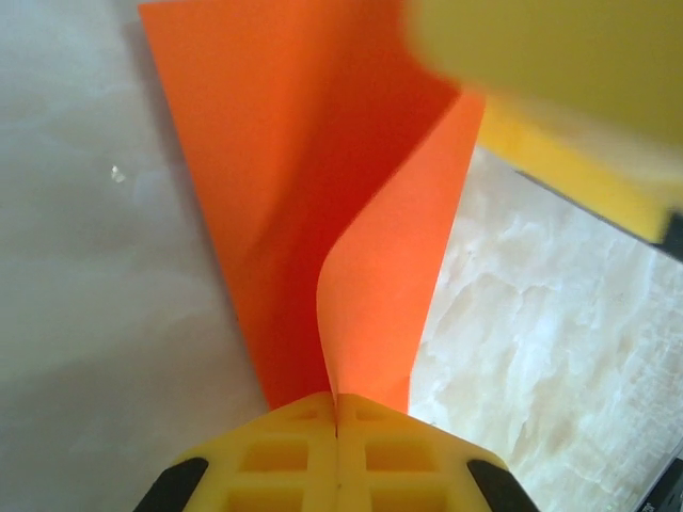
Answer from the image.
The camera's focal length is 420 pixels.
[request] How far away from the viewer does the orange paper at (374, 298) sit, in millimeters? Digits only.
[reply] 106
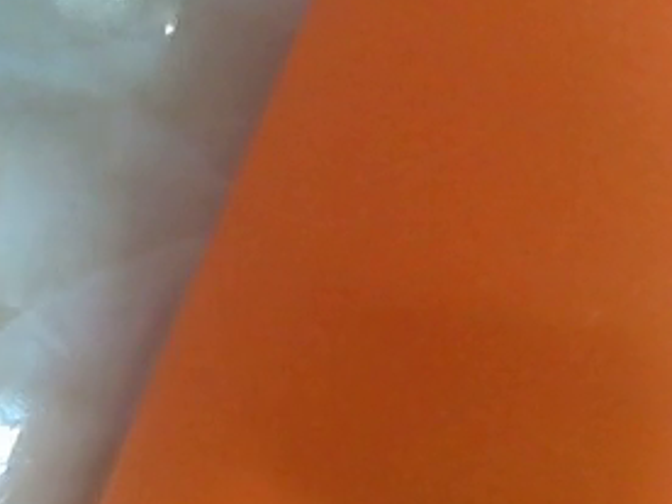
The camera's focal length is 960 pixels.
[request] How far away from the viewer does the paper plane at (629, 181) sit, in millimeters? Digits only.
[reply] 85
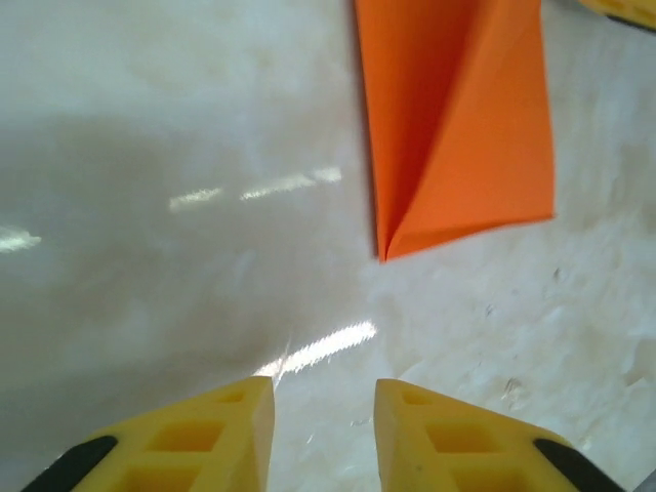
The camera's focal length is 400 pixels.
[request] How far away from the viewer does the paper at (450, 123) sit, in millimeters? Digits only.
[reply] 145
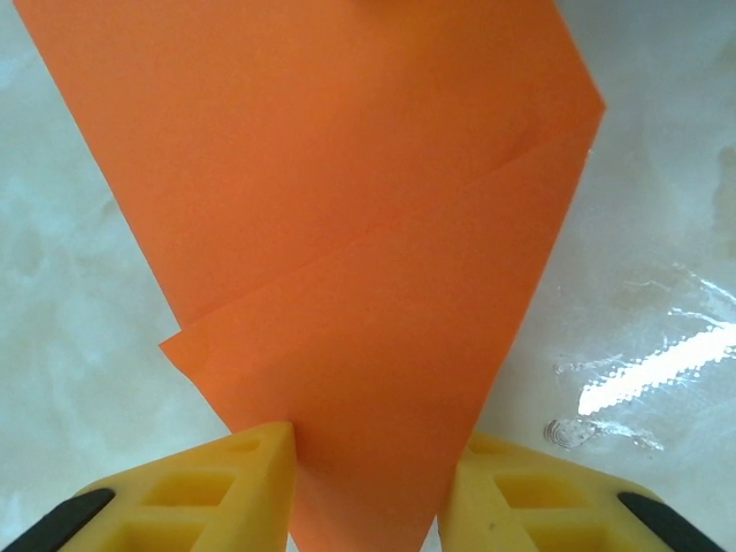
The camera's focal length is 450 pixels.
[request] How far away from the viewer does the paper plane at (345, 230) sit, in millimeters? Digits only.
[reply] 95
